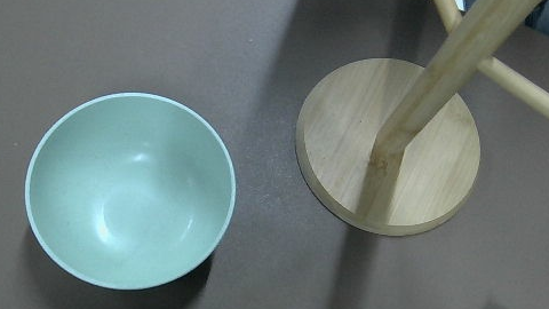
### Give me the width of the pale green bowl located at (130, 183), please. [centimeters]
13.3 cm

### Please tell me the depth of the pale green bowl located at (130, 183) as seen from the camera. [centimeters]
39.1 cm

